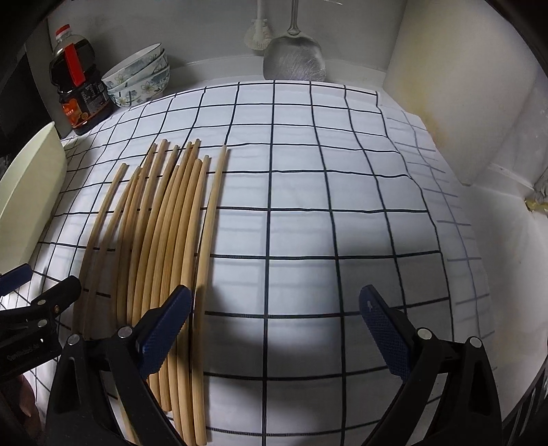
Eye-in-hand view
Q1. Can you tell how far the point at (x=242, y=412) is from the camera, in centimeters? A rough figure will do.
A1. 9

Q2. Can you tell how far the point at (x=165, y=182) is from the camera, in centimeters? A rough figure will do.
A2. 17

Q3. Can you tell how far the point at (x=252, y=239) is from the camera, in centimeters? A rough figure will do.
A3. 15

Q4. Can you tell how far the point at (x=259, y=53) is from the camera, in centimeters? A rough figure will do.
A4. 27

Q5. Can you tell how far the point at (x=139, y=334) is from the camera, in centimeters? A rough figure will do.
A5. 6

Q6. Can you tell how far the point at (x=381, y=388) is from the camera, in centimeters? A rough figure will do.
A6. 9

